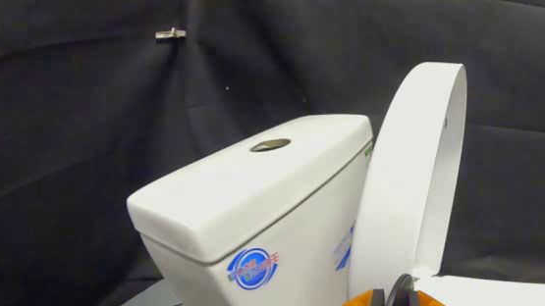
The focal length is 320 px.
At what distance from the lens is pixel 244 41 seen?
935mm

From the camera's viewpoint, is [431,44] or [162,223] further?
[431,44]

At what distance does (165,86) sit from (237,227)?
0.920m

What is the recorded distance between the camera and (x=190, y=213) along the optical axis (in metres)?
0.263

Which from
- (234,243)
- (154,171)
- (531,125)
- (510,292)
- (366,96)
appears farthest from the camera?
(154,171)

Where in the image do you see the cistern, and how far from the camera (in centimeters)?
[262, 217], 28.4 centimeters

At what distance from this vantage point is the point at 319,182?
342 millimetres

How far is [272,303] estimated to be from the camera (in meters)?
0.296

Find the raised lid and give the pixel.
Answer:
[409,172]

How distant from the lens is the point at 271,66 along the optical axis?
36.11 inches

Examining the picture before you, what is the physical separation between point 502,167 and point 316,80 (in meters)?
0.556

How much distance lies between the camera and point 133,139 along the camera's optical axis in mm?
1017

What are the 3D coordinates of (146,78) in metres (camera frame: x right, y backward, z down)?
(-0.440, -0.998, -0.272)

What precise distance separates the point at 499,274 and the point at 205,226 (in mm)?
880

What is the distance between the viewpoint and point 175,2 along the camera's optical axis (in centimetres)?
97.3

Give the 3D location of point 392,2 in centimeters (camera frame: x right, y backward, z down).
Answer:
(25.5, -67.5, -43.2)

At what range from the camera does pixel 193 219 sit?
253 mm

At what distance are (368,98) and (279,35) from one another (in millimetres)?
329

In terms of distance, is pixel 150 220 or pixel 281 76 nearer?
pixel 150 220
